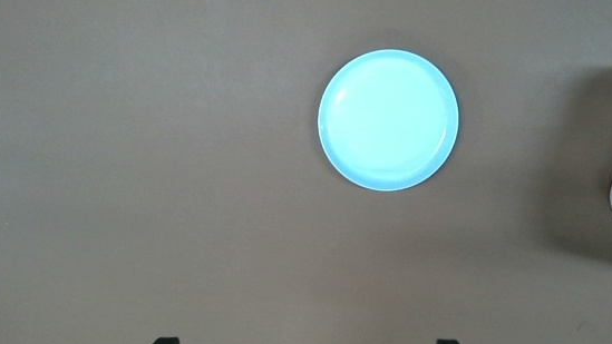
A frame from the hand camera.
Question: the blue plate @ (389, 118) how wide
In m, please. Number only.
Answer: 0.186

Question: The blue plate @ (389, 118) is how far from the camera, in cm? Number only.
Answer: 58.8

